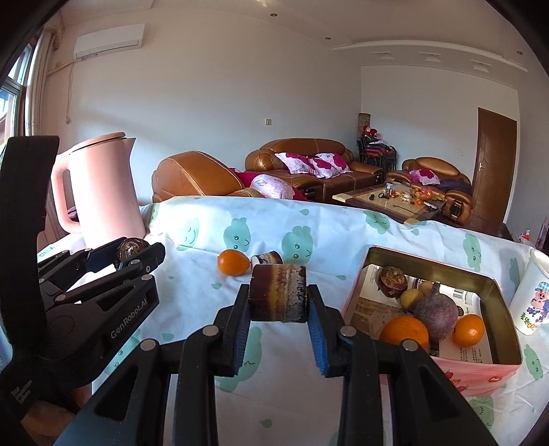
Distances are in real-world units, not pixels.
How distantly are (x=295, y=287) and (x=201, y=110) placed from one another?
251.8 centimetres

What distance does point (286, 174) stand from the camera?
2.226 m

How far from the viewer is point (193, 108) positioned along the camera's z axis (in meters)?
1.902

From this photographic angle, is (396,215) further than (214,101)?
No

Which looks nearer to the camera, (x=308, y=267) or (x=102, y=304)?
(x=102, y=304)

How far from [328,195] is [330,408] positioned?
91.89 inches

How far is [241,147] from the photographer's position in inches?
98.23

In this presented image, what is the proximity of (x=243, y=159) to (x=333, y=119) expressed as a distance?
2033 mm

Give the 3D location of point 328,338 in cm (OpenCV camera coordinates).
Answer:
(1.9, 3.9, 7.1)

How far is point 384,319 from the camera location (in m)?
0.193

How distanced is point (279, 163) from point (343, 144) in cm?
209.4

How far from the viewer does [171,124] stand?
182.6 cm

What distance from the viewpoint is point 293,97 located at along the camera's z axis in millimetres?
2684

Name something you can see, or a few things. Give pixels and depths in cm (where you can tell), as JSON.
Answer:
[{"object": "open tin box", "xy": [500, 303]}, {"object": "white cartoon cup", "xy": [533, 298]}, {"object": "purple fruit", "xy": [436, 311], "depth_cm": 14.2}]

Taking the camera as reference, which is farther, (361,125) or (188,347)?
(361,125)

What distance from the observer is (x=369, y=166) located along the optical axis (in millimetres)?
3223

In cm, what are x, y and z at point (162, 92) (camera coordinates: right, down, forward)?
(-119.9, -152.1, 159.0)

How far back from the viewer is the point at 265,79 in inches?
90.00
